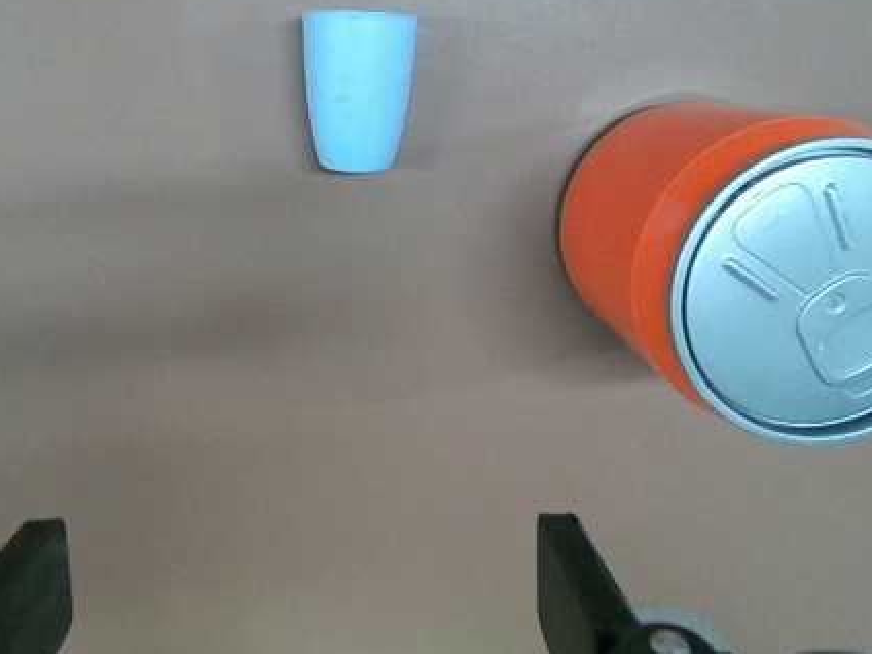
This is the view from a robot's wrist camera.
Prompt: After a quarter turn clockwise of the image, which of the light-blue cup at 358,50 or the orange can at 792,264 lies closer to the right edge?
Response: the light-blue cup

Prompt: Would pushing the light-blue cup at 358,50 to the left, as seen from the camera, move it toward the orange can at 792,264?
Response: no

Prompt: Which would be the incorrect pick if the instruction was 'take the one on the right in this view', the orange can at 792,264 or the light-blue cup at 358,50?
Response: the light-blue cup

